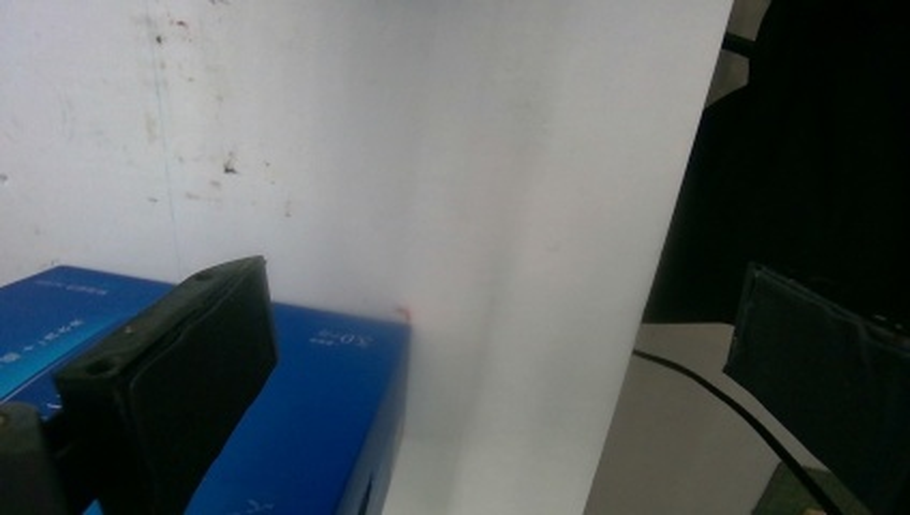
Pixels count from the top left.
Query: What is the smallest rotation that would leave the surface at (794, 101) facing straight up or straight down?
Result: 62°
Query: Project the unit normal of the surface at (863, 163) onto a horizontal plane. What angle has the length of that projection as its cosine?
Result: 51°
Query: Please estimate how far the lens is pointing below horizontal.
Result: 68°
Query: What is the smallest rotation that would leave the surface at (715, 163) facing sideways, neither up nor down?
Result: 37°
